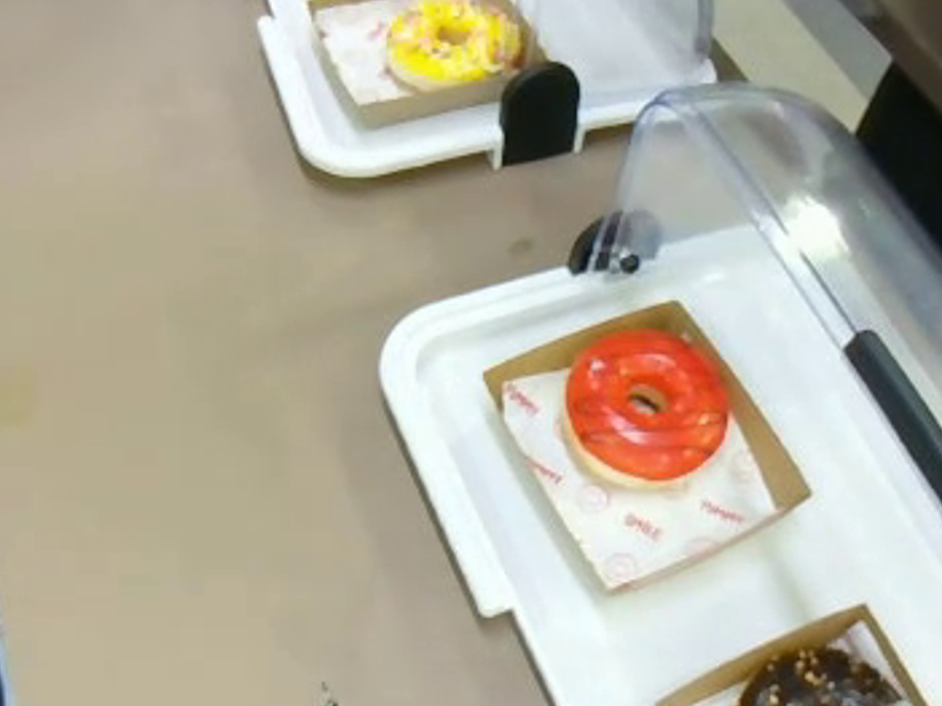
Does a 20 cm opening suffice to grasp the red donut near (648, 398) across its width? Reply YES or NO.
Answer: YES.
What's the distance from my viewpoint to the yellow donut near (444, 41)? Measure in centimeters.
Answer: 64.0 cm.
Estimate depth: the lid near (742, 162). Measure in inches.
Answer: 16.2 in.
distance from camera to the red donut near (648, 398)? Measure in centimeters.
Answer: 52.3 cm.
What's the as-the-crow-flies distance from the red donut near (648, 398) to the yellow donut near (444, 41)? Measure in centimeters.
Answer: 31.9 cm.
